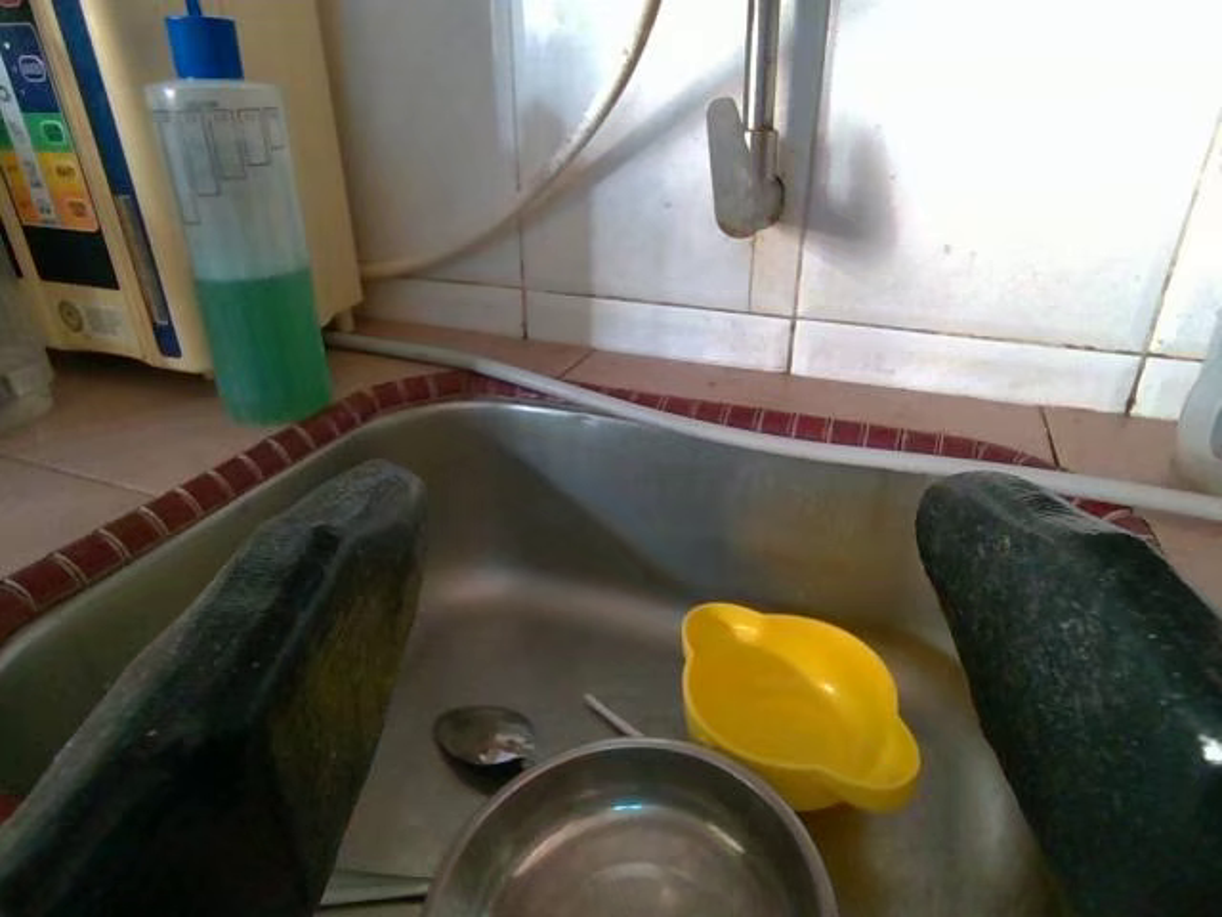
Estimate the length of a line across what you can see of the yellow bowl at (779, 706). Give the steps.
Physical size ≈ 10.3 cm
Edge pixels: (684, 706), (900, 706)
Apparent size = 900 - 684 = 216 px
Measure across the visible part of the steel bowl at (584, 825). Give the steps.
Physical size ≈ 14.3 cm
Edge pixels: (464, 825), (802, 825)
Apparent size = 802 - 464 = 338 px
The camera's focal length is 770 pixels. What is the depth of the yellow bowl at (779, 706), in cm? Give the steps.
Distance = focal length × physical size / apparent size = 770 × 10.3 / 216 = 36.7 cm
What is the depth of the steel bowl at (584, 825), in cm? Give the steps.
Distance = focal length × physical size / apparent size = 770 × 14.3 / 338 = 32.6 cm
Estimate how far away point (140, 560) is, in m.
0.327
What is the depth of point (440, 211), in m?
0.529
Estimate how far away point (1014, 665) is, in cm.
7.8
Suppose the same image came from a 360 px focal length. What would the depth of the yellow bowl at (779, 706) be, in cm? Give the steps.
Distance = focal length × physical size / apparent size = 360 × 10.3 / 216 = 17.2 cm
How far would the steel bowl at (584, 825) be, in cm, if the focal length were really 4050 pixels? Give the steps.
Distance = focal length × physical size / apparent size = 4050 × 14.3 / 338 = 171.3 cm
